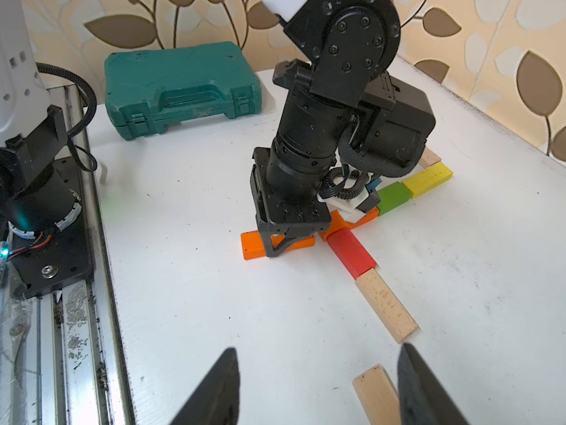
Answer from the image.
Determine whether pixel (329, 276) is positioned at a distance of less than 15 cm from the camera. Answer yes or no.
No.
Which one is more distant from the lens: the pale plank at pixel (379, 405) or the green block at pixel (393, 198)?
The green block.
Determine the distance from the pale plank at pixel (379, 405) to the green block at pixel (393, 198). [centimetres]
25 cm.
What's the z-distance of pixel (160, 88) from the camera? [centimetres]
51 cm.
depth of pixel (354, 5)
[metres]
0.18 m.
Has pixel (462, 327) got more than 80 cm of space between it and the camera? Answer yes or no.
No.
